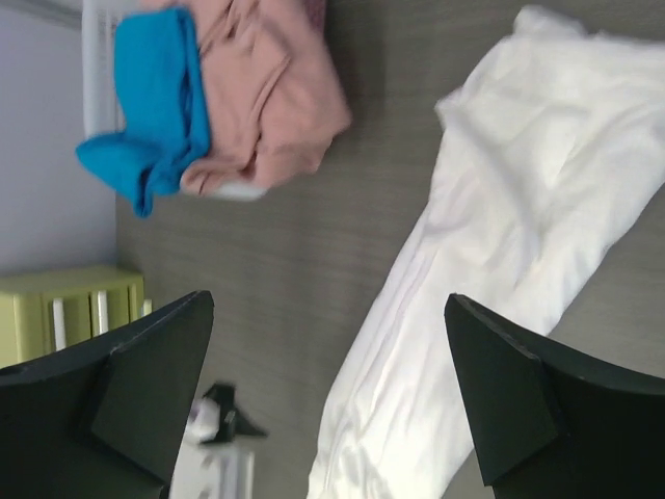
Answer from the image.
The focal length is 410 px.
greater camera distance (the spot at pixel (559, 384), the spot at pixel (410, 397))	spot at pixel (410, 397)
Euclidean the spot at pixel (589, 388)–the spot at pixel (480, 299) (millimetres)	280
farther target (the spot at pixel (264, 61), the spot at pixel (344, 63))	spot at pixel (344, 63)
